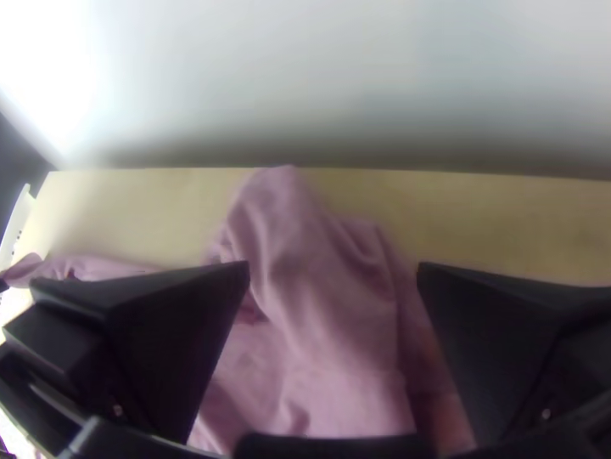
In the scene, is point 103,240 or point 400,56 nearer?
point 400,56

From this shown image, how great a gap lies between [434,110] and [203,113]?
27.6 centimetres

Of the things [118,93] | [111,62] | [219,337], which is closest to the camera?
[219,337]

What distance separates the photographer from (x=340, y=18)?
179mm

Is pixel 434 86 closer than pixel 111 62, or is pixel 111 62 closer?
pixel 434 86

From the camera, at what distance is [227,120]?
1.102 feet

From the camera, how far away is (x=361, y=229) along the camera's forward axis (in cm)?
14.6

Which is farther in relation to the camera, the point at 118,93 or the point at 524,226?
the point at 118,93

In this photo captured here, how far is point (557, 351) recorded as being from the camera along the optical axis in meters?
0.037

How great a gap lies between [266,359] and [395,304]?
2.72 inches

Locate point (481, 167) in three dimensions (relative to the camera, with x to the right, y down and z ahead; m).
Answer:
(0.194, -0.065, 0.274)

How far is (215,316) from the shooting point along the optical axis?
0.085 meters

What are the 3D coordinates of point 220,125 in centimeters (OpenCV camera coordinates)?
(-11.3, -13.1, 34.9)

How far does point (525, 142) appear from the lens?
22.0cm

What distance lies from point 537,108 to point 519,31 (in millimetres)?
81

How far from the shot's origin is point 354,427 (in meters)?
0.095

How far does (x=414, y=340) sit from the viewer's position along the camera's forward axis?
0.115 meters

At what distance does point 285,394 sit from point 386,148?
0.263 m

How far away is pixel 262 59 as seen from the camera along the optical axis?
239mm

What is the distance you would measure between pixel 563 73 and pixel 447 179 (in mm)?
159

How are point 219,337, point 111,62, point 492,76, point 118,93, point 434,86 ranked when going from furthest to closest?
point 118,93 → point 111,62 → point 434,86 → point 492,76 → point 219,337

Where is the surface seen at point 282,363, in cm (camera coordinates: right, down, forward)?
(-1.2, 6.3, 12.8)

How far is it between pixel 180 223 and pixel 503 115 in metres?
0.291
